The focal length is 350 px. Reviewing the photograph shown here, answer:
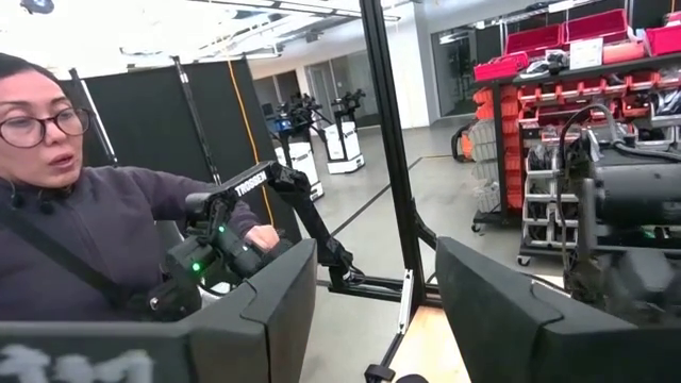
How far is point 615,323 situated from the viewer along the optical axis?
5.8 cm

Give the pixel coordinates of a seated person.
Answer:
(73,234)

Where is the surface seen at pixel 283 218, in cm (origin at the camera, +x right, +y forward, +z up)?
(-47.8, 280.4, -20.2)

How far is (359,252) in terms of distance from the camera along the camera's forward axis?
3.073 m

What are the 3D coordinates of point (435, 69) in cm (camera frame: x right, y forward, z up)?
(154.7, 566.9, 205.5)

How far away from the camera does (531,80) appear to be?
6.688ft

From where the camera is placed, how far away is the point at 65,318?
57.2 centimetres

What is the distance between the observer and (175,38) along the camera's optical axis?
4.483m

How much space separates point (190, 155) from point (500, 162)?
7.348 ft

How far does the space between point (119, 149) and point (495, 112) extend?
2503mm

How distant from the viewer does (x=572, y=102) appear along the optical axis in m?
1.991

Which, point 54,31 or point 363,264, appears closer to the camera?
point 363,264

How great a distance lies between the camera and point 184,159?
2.240m

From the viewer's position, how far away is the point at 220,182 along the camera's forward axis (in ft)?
7.933

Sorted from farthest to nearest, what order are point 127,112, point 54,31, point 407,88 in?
point 407,88, point 54,31, point 127,112

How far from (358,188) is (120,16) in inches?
141.37

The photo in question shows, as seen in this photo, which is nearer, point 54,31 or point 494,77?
point 494,77

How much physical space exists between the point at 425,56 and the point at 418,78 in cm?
34.9
